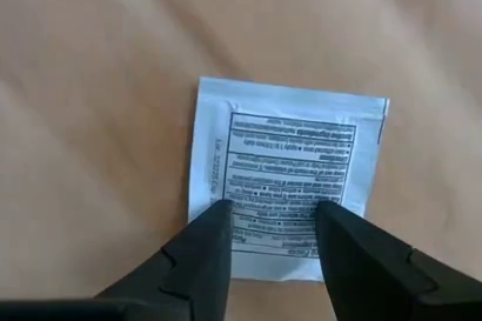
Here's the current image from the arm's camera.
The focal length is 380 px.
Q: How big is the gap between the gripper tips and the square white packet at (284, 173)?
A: About 1.2 centimeters from the square white packet at (284, 173).
